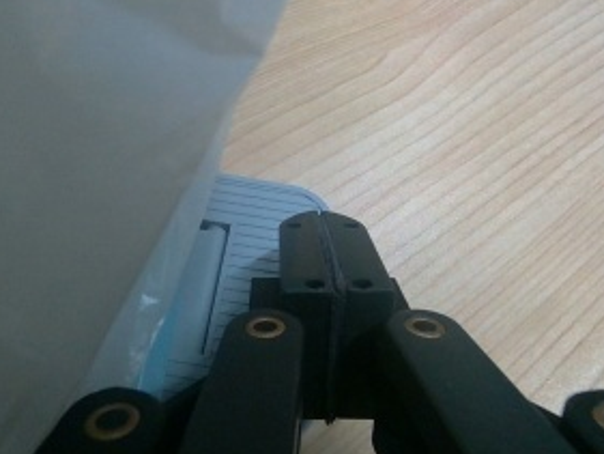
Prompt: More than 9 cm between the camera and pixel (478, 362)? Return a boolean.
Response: False

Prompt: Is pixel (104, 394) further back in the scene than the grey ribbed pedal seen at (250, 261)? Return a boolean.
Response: False

